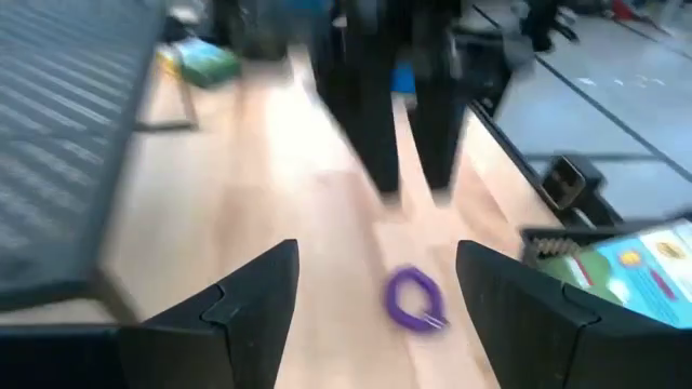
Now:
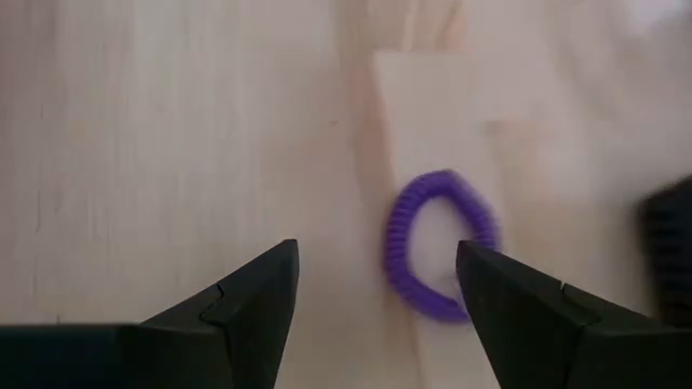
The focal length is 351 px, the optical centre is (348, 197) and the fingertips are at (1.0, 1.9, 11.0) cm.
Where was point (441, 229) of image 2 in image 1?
[413, 293]
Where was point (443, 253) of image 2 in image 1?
[415, 302]
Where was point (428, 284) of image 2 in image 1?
[411, 314]
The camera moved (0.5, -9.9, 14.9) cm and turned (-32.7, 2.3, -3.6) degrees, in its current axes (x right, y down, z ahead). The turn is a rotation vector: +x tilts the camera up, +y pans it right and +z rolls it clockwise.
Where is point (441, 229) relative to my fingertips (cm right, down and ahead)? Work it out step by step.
Same point in image 1: (413, 293)
Lens distortion: small
Without the rotation = (413, 293) rotated by (32.7, -2.3, 3.6) degrees = (399, 91)
Disparity in y = 91 - 229 = -138 px
Pixels from centre = 91 - 197 = -106 px
Depth = (focal length · move down - pixels from centre · move ahead) / disparity = (351 · (-9.9) - (-106) · 14.9) / (-138) = (-3474.9 - (-1579.4)) / (-138) = -1895.5 / (-138) = 13.7 cm
Right of the camera = (x - centre x) · depth / focal length = (441 - 348) · 13.7 / 351 = 3.6 cm
Down from the camera = (y - centre y) · depth / focal length = (229 - 197) · 13.7 / 351 = 1.2 cm
From the fingertips = (right, down, depth) - fingertips = (3.6, 1.2, 13.7) - (1.0, 1.9, 11.0) = (2.6, -0.7, 2.7) cm
Is that point where the fingertips would close? no
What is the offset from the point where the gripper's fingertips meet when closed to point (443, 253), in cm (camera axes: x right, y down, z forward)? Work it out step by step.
Same point in image 1: (415, 302)
Lens distortion: small
Without the rotation = (415, 302) rotated by (32.7, -2.3, 3.6) degrees = (400, 100)
Disparity in y = 100 - 253 = -153 px
Pixels from centre = 100 - 197 = -97 px
Depth = (focal length · move down - pixels from centre · move ahead) / disparity = (351 · (-9.9) - (-97) · 14.9) / (-153) = (-3474.9 - (-1445.3)) / (-153) = -2029.6 / (-153) = 13.3 cm
Right of the camera = (x - centre x) · depth / focal length = (443 - 348) · 13.3 / 351 = 3.6 cm
Down from the camera = (y - centre y) · depth / focal length = (253 - 197) · 13.3 / 351 = 2.1 cm
From the fingertips = (right, down, depth) - fingertips = (3.6, 2.1, 13.3) - (1.0, 1.9, 11.0) = (2.6, 0.2, 2.3) cm
Is that point where the fingertips would close? no
